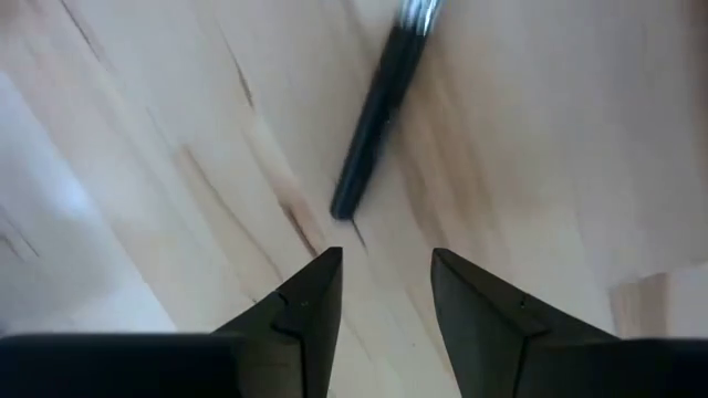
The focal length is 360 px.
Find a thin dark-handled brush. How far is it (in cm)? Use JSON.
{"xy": [374, 122], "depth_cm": 12.0}
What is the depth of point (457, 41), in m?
0.115
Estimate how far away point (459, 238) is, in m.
0.136
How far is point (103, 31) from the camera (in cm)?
13.0
